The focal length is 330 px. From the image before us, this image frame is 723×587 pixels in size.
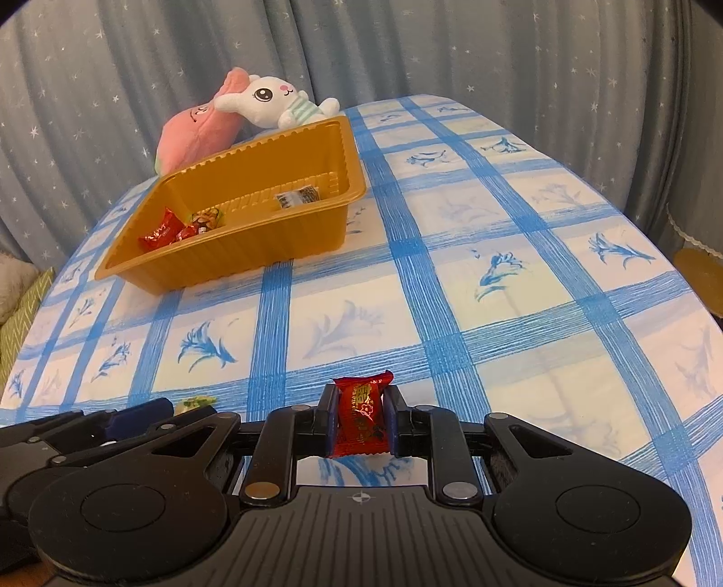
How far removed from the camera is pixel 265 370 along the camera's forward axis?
0.221 metres

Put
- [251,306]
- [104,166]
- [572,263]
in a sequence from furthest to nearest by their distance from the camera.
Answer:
[104,166] → [251,306] → [572,263]

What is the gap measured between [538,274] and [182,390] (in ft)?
0.914

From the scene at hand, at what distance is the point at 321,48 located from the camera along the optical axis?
0.571 meters

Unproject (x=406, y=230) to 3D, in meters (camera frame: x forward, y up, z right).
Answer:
(0.295, 0.074, 0.041)

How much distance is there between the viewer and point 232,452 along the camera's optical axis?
0.078 metres

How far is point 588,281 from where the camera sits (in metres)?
0.210

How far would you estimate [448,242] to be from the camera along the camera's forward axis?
271mm

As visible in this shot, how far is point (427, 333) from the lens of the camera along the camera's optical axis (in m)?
0.214

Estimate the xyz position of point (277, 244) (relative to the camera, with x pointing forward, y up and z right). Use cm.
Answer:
(27.3, 5.7, -7.0)

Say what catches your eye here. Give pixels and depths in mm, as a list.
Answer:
- red candy [362,417]: 130 mm

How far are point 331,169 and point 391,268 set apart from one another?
0.664ft

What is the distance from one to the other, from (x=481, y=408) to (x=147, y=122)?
91.2cm

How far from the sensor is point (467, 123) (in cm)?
45.6

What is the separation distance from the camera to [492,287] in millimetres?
228

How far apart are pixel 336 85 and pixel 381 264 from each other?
598mm

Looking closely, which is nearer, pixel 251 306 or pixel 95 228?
pixel 251 306

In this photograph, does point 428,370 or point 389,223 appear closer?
point 428,370
